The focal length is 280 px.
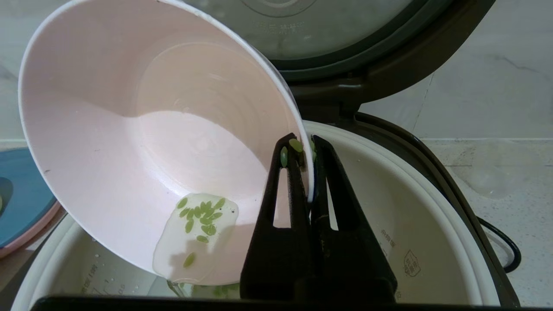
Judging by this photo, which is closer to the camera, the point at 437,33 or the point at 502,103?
the point at 437,33

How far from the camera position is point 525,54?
34.9cm

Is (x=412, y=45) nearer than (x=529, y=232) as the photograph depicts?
Yes

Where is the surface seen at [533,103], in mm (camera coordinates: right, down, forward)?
(363, -76, 392)

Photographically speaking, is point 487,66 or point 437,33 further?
point 487,66

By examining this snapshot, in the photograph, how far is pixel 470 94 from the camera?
394 millimetres

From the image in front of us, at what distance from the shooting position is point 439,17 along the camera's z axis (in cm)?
17.4

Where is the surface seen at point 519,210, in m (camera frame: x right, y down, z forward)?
(0.337, 0.076, 0.386)

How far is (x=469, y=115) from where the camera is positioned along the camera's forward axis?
41.5 cm

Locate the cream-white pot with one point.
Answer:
(414, 224)

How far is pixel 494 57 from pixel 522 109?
4.16 inches

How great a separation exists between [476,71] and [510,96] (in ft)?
0.23

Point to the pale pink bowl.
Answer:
(143, 130)

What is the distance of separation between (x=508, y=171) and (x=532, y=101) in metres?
0.11

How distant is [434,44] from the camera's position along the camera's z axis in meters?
0.18

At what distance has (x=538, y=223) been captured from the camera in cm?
37.1

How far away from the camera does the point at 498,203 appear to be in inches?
15.56

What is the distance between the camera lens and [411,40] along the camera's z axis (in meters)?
0.19
